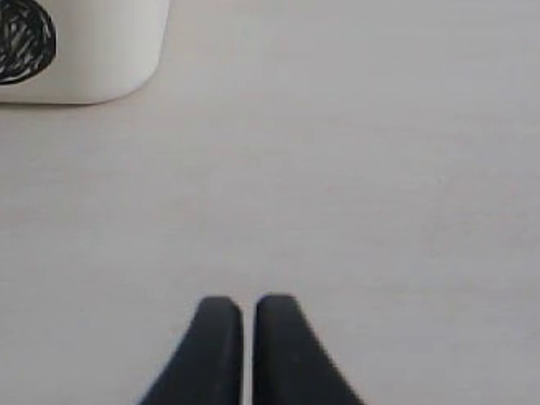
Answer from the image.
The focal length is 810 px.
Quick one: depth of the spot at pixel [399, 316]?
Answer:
365 millimeters
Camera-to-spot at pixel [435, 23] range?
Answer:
581 millimeters
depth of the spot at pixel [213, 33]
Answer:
557 millimeters
